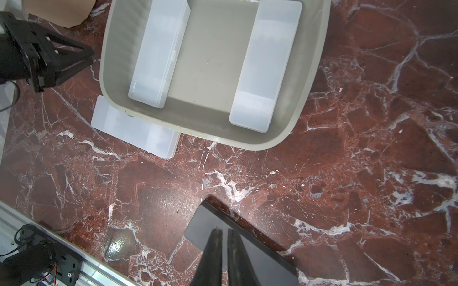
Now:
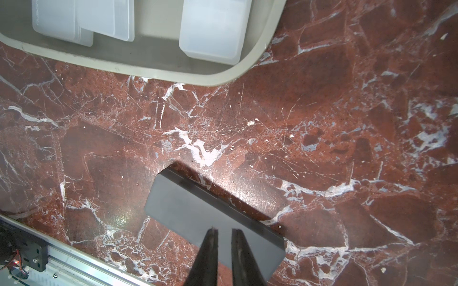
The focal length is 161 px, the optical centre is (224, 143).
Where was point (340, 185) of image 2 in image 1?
[339, 226]
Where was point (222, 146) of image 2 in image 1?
[250, 187]
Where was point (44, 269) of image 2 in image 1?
[74, 284]
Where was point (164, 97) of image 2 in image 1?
[209, 147]
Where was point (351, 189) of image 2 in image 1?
[348, 230]
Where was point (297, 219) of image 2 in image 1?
[307, 252]
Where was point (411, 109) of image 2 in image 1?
[386, 175]
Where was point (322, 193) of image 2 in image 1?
[326, 231]
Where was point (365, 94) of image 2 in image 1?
[354, 161]
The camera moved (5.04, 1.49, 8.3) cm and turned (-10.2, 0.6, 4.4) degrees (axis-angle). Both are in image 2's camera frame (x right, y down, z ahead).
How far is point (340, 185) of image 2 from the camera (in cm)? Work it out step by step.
Same point in image 1: (339, 226)
Lens distortion: small, but non-square pixels can throw off triangulation
Depth ≈ 19.8 cm
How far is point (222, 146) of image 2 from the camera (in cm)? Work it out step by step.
Same point in image 1: (250, 187)
Lens distortion: small
With the camera's turn undone = (250, 187) rotated by (10.2, -0.6, -4.4) degrees = (250, 155)
Parallax in x = 250 − 222 = 28 px
Pixels from centre = 250 − 224 = 26 px
Depth = (focal length × move right − pixels from centre × move ahead) / parallax = (161 × 5.04 − 26 × 8.3) / 28 = (811.44 − 215.8) / 28 = 595.64 / 28 = 21.3 cm
